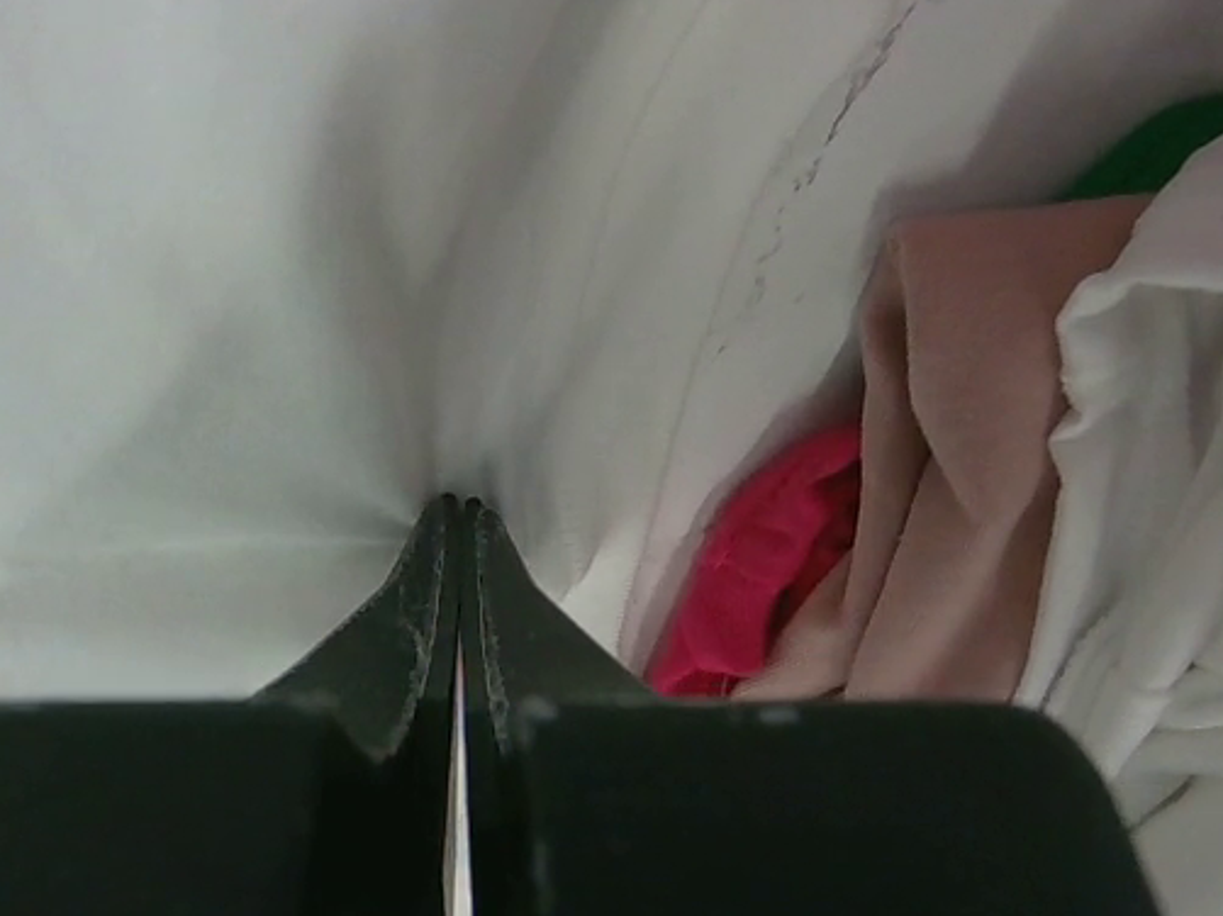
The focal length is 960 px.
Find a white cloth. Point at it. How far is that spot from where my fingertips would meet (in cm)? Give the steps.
Where the fingertips would meet: pixel (460, 530), depth: about 14.9 cm
White cloth: pixel (1146, 624), depth: about 12.5 cm
Forward = object depth - fingertip depth = 12.5 - 14.9 = -2.4 cm
Right of the fingertips: about 9.1 cm
Down from the fingertips: about 0.9 cm
Total distance = sqrt(forward^2 + right^2 + down^2) = sqrt((-2.4)^2 + 9.1^2 + 0.9^2) = 9.5 cm
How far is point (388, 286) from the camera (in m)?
0.126
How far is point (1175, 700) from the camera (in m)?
0.121
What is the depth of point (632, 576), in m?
0.172
